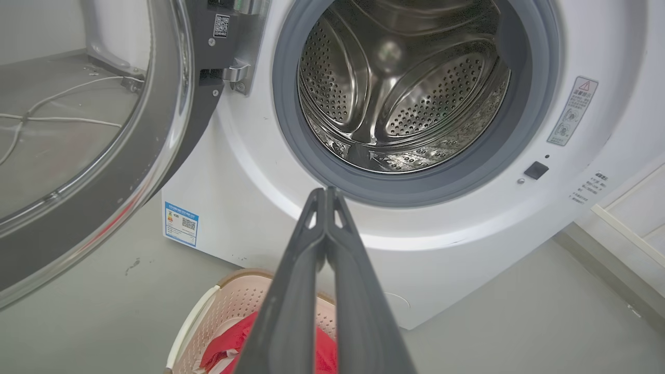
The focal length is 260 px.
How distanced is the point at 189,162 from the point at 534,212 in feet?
1.722

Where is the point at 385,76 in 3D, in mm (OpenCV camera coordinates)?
(148, -277, 678)

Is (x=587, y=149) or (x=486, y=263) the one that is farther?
(x=486, y=263)

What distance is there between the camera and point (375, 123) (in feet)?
2.490

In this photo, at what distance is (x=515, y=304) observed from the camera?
2.766 ft

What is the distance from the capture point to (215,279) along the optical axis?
547 millimetres

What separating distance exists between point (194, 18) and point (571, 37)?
1.229 feet

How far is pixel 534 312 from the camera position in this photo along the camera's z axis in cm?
84.4

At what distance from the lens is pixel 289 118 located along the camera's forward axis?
0.363 meters

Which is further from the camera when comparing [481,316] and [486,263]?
[481,316]

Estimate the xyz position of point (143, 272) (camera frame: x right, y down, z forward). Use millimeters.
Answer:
(-375, 184, 508)

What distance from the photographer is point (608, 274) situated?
3.899 feet

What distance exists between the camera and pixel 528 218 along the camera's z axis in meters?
0.366

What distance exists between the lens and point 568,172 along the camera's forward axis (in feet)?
1.073

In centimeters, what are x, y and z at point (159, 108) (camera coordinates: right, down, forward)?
(-12.6, -5.4, 18.7)

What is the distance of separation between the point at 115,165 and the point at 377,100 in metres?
0.633

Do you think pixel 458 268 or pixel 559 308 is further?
pixel 559 308

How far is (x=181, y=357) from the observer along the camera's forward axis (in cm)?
32.0

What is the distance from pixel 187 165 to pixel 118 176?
0.211 metres

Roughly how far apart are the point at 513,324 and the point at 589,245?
1.000 meters

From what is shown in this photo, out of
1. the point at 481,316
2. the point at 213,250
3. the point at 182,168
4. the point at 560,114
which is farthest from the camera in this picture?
the point at 481,316

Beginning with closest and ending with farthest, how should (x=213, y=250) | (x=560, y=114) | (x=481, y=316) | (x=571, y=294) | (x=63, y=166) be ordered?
1. (x=63, y=166)
2. (x=560, y=114)
3. (x=213, y=250)
4. (x=481, y=316)
5. (x=571, y=294)

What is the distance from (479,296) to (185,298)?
834mm
